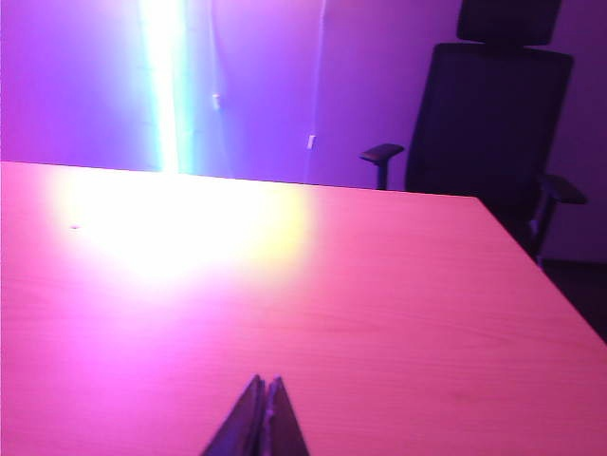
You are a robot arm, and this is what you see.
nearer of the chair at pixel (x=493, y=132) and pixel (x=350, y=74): the chair at pixel (x=493, y=132)
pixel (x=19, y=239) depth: 494mm
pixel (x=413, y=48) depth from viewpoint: 1656mm
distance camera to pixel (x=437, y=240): 561mm
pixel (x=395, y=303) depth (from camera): 426mm
